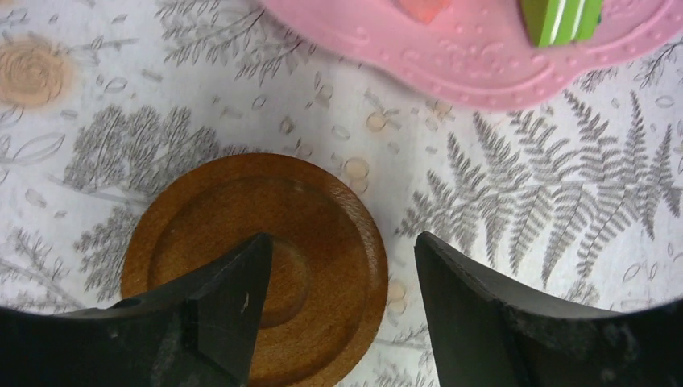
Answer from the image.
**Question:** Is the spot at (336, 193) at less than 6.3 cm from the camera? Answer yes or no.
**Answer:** no

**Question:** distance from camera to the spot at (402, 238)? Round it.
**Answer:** 16 cm

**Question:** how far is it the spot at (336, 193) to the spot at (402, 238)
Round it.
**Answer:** 4 cm

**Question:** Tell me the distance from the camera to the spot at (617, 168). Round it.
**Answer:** 18 cm

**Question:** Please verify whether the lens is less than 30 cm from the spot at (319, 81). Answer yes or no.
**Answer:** yes

